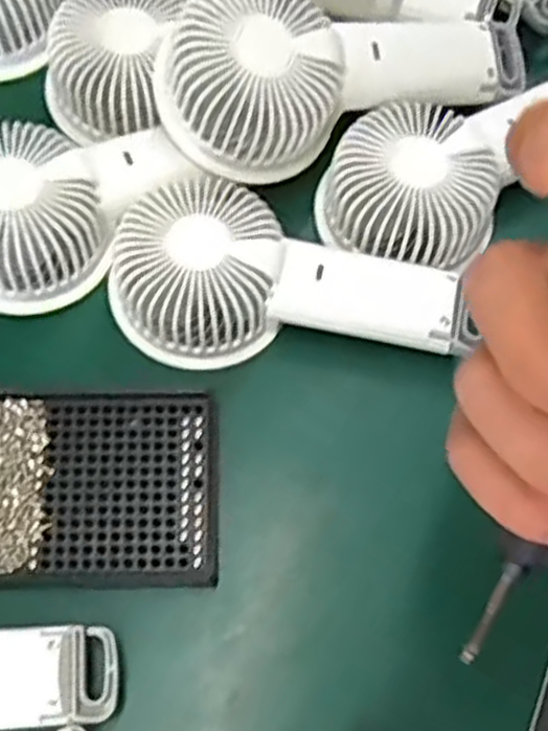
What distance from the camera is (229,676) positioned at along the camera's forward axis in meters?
0.341

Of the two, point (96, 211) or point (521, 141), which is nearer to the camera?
point (521, 141)

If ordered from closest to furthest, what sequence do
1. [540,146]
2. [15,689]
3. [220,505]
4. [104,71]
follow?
1. [540,146]
2. [15,689]
3. [220,505]
4. [104,71]

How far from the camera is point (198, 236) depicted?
381 mm

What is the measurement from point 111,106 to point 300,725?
312 millimetres

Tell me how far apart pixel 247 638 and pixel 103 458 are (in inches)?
4.13

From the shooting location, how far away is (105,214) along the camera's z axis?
1.324ft

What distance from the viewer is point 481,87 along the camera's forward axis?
0.436 meters

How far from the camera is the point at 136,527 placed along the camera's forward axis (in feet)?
1.163

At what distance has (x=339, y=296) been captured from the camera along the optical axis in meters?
0.387

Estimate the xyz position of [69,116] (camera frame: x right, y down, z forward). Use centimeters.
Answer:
(-10.5, -12.5, 44.0)

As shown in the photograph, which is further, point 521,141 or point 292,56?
point 292,56

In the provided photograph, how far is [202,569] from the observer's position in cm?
34.9

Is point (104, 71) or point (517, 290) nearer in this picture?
point (517, 290)

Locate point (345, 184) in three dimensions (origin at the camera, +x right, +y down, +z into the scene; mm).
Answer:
(34, -84, 405)

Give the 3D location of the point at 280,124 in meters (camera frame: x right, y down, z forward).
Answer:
(0.003, -0.110, 0.401)

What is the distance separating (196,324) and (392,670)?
184 millimetres

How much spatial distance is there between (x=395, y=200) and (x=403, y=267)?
31 mm

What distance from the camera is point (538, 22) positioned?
0.471m

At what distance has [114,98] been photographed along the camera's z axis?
42.6 cm

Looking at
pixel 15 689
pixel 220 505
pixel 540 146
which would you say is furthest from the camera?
pixel 220 505

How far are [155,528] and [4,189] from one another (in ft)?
0.560

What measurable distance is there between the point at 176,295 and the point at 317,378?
77mm
